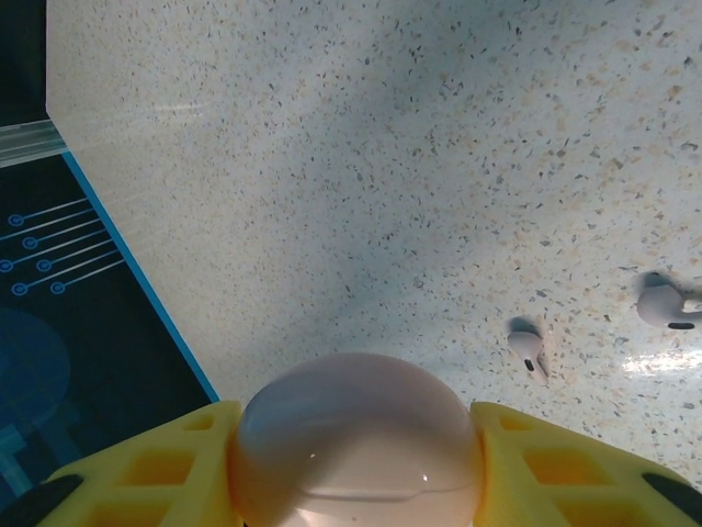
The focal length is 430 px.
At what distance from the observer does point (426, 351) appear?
278 millimetres

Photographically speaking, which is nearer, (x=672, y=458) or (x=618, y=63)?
(x=618, y=63)

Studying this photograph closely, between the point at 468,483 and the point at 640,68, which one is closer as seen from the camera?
the point at 468,483

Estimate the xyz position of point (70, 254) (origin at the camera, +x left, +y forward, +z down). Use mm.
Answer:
(415, 627, -20)

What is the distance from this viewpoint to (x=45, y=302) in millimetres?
593

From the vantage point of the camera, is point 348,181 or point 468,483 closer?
point 468,483

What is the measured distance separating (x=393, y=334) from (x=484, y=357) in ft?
0.220

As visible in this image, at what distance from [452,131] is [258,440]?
0.562ft

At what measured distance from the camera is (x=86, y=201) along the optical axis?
2.161 ft

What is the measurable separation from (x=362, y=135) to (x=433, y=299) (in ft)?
0.336

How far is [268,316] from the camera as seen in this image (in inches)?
15.94

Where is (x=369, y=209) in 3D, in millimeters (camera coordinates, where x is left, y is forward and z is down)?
(-10, 259, -35)

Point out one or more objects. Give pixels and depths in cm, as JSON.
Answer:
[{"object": "counter", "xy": [329, 165], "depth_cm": 26.6}]

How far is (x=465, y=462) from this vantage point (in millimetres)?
69

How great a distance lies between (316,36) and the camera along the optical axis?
231mm

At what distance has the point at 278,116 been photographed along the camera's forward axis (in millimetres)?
278

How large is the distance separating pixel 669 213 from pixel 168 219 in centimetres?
44.4

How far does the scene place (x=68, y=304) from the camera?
608 mm
